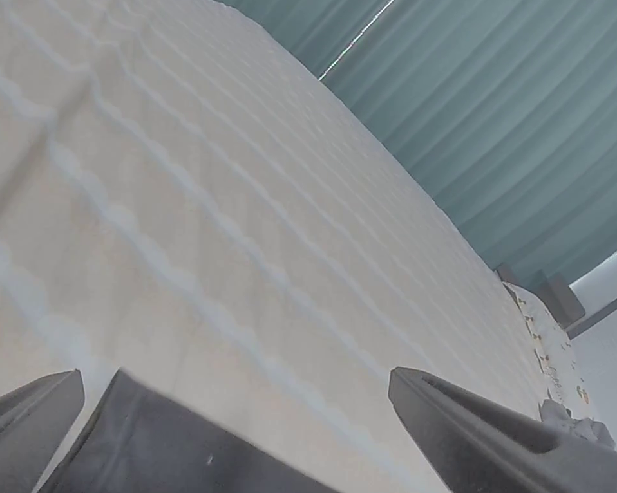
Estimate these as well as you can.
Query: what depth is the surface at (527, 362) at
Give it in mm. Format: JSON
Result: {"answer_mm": 891}
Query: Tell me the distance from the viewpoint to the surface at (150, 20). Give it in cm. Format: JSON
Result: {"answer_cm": 39.4}
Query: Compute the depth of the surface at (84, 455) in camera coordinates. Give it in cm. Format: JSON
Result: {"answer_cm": 9.6}
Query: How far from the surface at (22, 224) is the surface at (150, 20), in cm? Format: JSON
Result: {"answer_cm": 43.1}
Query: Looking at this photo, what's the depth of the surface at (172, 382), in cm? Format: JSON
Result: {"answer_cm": 15.4}
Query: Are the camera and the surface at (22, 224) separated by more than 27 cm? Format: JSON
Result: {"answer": false}
